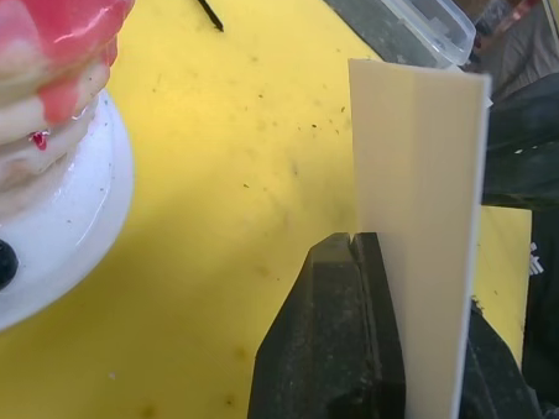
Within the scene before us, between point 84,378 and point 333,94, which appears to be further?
point 333,94

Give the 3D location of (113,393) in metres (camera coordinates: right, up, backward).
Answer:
(-0.040, -0.045, -0.123)

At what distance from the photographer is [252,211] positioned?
191 mm

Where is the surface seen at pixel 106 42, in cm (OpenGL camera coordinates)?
(-3.9, 3.8, -11.6)

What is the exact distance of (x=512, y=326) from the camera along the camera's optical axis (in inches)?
9.83

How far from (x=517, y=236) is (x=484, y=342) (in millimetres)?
296

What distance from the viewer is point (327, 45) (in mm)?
332

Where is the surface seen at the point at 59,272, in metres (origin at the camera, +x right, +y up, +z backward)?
(-0.053, -0.015, -0.125)

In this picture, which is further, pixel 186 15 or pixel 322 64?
pixel 322 64

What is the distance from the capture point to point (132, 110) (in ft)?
0.609

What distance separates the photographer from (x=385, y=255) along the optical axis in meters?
0.072

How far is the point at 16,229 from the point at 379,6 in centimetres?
31.8

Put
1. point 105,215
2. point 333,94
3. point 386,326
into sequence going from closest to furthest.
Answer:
point 386,326 < point 105,215 < point 333,94

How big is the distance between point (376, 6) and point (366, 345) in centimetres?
35.1

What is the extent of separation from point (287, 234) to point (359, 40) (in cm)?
23.4

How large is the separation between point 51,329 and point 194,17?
17.6cm

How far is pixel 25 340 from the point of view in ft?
0.390

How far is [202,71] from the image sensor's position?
0.226 m

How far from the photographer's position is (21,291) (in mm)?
116

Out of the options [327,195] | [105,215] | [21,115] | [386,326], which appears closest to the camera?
[386,326]

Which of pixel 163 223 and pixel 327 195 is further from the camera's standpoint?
pixel 327 195

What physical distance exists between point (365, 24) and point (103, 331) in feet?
1.048

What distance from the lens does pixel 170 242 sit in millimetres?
160
